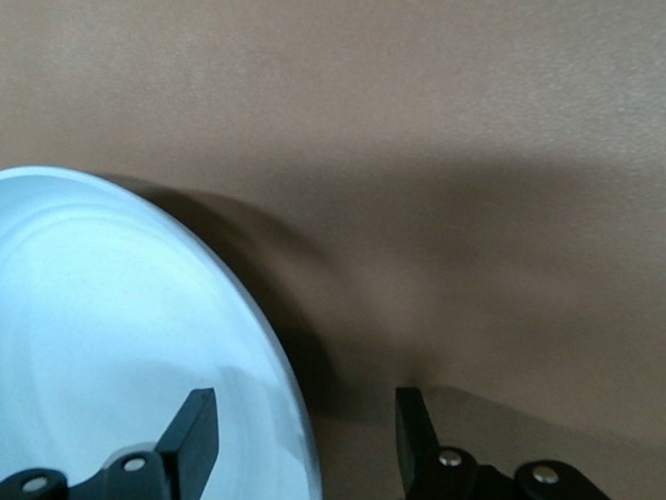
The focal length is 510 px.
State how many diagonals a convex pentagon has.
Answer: A convex pentagon has five diagonals.
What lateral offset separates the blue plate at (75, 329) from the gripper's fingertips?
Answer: Best guess: 3.8 in left.
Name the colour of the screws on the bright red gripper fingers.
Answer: The fingers are black; the screws are silver.
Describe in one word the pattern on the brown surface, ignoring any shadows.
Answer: Plain
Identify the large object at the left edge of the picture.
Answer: It is a round, pale blue dish that looks like a plate or shallow bowl.
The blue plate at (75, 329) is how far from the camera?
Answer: Estimated at 8.1 in.
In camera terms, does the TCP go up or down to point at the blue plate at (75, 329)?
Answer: Shift up.
